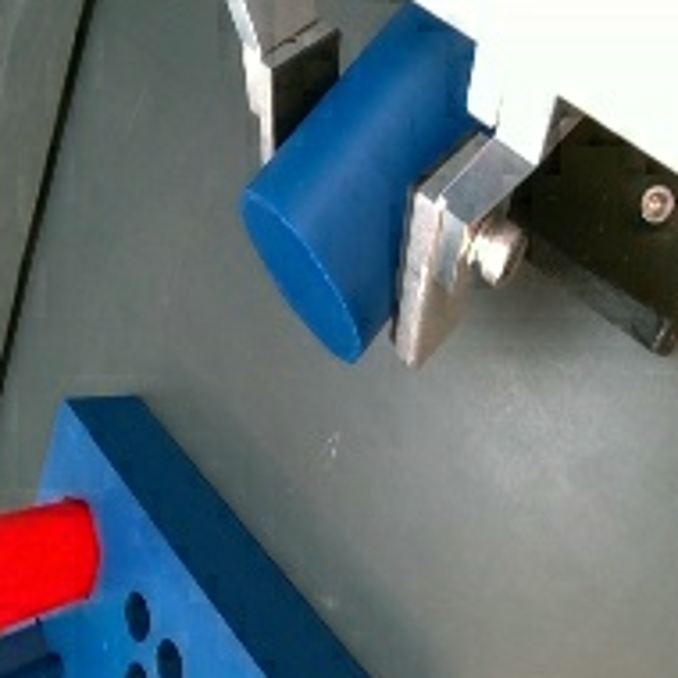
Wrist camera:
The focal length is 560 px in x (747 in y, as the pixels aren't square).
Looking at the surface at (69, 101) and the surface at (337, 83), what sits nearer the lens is the surface at (337, 83).
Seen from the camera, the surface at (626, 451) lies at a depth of 202 mm.
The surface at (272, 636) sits 243 mm from the camera.
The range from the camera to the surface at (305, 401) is 277 mm.
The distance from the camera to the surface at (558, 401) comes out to 215 mm.
